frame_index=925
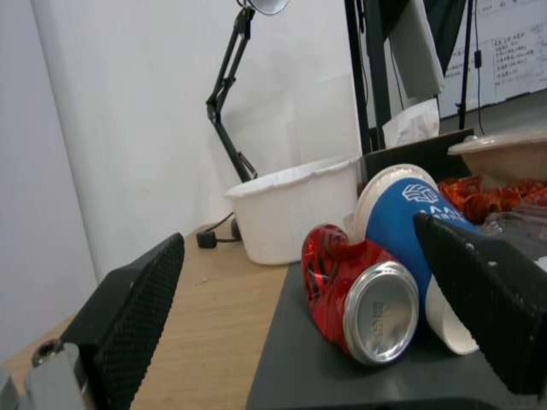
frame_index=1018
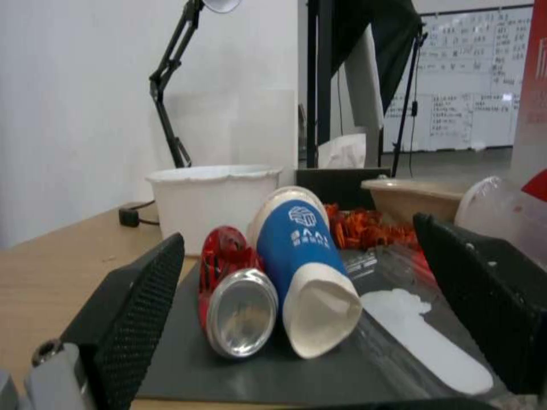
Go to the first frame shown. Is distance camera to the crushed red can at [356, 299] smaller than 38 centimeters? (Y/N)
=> Y
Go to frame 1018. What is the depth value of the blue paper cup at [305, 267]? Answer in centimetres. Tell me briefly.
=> Approximately 20.2 centimeters.
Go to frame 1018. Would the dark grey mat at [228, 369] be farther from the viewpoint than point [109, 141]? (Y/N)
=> N
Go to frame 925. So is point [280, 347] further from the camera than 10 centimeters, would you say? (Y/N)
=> Y
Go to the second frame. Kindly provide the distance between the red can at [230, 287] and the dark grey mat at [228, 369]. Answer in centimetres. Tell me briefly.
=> About 4.6 centimeters apart.
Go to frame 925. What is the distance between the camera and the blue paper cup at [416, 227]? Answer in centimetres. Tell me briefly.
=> Close to 11.4 centimeters.
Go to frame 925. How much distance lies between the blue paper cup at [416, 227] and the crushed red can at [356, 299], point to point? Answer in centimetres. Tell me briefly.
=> Just about 7.0 centimeters.
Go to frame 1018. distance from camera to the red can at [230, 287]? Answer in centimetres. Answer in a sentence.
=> It's about 19.5 centimeters away.
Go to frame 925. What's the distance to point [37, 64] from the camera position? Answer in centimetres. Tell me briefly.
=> Roughly 80.8 centimeters.
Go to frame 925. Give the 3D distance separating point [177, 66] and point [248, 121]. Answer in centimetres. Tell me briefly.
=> Around 23.9 centimeters, point to point.
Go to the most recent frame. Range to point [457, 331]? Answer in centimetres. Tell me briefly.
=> Maybe 22.2 centimeters.
